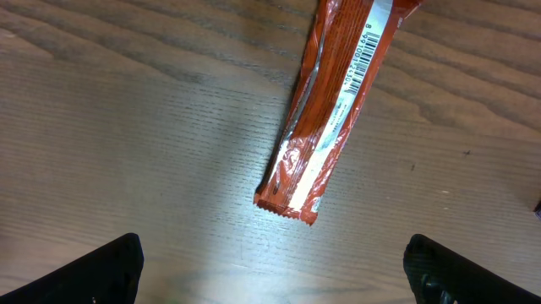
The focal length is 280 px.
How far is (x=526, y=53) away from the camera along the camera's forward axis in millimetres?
163

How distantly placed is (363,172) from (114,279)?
175 mm

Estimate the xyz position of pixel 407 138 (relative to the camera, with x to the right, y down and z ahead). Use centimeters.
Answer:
(9.6, -1.0, 19.4)

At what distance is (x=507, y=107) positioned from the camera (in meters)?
0.18

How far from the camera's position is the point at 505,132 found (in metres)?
0.19

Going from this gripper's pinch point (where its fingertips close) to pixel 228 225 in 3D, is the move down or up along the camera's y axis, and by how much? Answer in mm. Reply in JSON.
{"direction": "down", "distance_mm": 31}

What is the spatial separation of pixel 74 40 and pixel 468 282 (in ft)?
0.74

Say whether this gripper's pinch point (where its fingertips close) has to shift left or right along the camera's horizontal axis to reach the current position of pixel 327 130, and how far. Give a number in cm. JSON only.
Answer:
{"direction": "right", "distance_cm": 3.3}

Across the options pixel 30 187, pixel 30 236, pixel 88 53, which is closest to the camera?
pixel 88 53

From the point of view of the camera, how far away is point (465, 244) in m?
0.24

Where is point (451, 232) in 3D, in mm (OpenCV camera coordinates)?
(157, 70, 237)

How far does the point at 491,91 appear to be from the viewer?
17.5 centimetres

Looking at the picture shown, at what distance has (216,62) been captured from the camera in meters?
0.17

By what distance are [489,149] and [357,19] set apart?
0.15m

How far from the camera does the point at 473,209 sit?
0.22m

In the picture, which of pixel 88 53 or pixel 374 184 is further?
pixel 374 184

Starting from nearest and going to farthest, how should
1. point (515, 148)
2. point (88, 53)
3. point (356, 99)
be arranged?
1. point (356, 99)
2. point (88, 53)
3. point (515, 148)

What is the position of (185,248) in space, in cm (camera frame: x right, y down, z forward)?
(-8.2, 9.1, 26.0)

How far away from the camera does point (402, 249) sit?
0.25m

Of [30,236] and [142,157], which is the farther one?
[30,236]

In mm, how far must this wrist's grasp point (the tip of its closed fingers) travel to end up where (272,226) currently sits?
149

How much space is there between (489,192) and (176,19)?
26.0 cm

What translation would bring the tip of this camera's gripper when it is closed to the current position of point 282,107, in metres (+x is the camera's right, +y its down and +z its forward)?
(0.008, -0.064, 0.091)

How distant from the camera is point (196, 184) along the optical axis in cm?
22.2

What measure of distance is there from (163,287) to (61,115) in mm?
199

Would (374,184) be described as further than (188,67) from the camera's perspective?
Yes

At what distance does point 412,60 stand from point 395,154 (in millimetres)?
68
